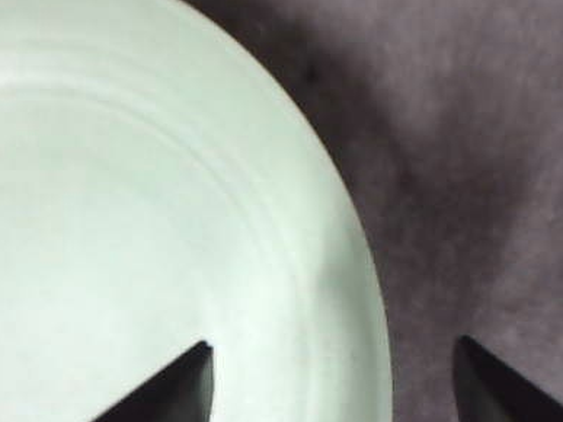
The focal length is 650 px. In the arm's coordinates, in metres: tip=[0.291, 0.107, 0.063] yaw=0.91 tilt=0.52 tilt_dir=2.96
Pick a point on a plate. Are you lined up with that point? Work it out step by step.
Plate: at (93, 189)
Spot straight below the gripper: (355, 348)
Gap right in the picture ≈ -0.074 m
Gap up in the picture ≈ 0.036 m
Picture right, in the arm's axes = (cos(yaw), sin(yaw)) = (cos(0.91), sin(0.91)) = (0.614, 0.790)
Picture up, in the arm's axes = (-sin(yaw), cos(yaw)) = (-0.790, 0.614)
Move = gap right × picture right + gap up × picture up = -0.074 × (0.614, 0.790) + 0.036 × (-0.790, 0.614) = (-0.074, -0.036) m
Goal = tip + move = (0.291, 0.107) + (-0.074, -0.036) = (0.217, 0.071) m
Distance to move = √((-0.074)² + (-0.036)²) = 0.082 m
Lined up (within 0.02 m)? 0.082 ≥ 0.02, so no
